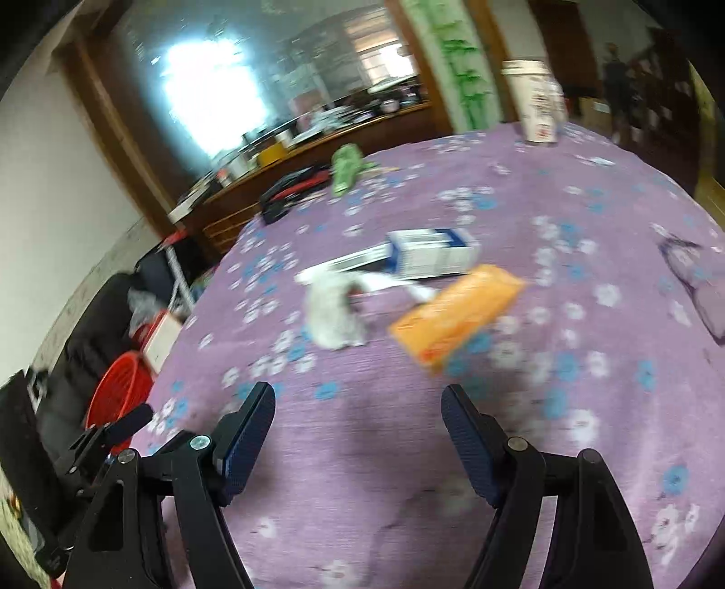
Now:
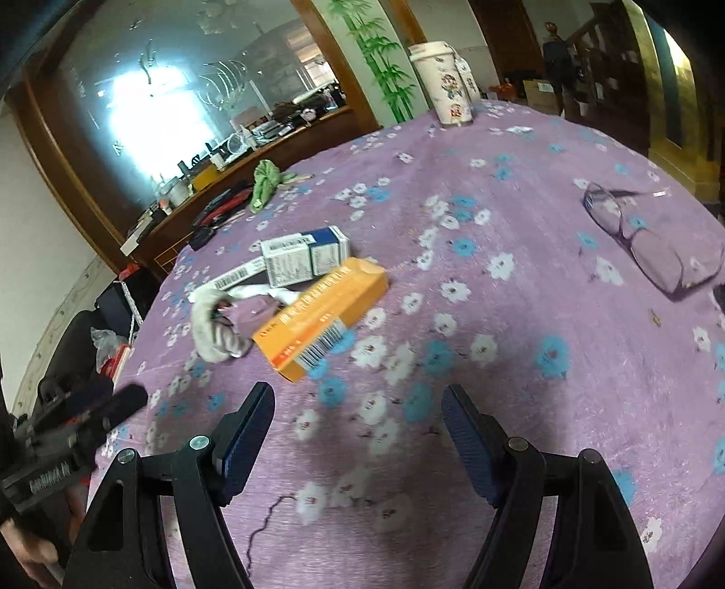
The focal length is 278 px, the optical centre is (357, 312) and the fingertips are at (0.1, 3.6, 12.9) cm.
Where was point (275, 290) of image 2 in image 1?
[406, 282]
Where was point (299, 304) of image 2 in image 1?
[443, 302]
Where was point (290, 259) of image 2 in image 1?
[424, 255]
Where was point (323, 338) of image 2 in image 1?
[469, 337]
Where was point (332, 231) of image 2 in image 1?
[457, 233]
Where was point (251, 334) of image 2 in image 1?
[389, 324]
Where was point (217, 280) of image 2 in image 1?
[333, 262]
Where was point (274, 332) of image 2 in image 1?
[419, 326]
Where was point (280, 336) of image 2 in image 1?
[426, 330]
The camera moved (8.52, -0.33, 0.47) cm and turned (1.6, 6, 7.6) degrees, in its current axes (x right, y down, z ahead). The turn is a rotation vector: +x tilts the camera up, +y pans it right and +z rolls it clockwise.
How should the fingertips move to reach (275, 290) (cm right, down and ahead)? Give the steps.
Match in image 1: (406, 282)
Lens distortion: small
Without the rotation = (406, 282) rotated by (-1.6, -6, -7.6) degrees = (373, 286)
Shift in x = 373 - 275 = 98 px
Pixels from centre = 373 - 357 = 16 px
Depth = (focal length * move right - pixels from centre * move ahead) / shift = (278 * 8.52 - 16 * 0.47) / 98 = (2368.56 - 7.52) / 98 = 2361.04 / 98 = 24.1 cm
Right of the camera: about -7.3 cm
Down from the camera: about -2.0 cm
From the fingertips = (right, down, depth) - fingertips = (-7.3, -2.0, 24.1) - (0.1, 3.6, 12.9) = (-7.4, -5.6, 11.2) cm
Between the fingers? no
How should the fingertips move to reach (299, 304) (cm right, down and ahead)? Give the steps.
Match in image 1: (443, 302)
Lens distortion: small
Without the rotation = (443, 302) rotated by (-1.6, -6, -7.6) degrees = (411, 301)
Shift in x = 411 - 299 = 112 px
Pixels from centre = 411 - 357 = 54 px
Depth = (focal length * move right - pixels from centre * move ahead) / shift = (278 * 8.52 - 54 * 0.47) / 112 = (2368.56 - 25.38) / 112 = 2343.18 / 112 = 20.9 cm
Right of the camera = (x - centre x) * depth / focal length = (299 - 357) * 20.9 / 278 = -4.4 cm
Down from the camera = (y - centre y) * depth / focal length = (304 - 312) * 20.9 / 278 = -0.6 cm
From the fingertips = (right, down, depth) - fingertips = (-4.4, -0.6, 20.9) - (0.1, 3.6, 12.9) = (-4.5, -4.2, 8.0) cm
Between the fingers? no
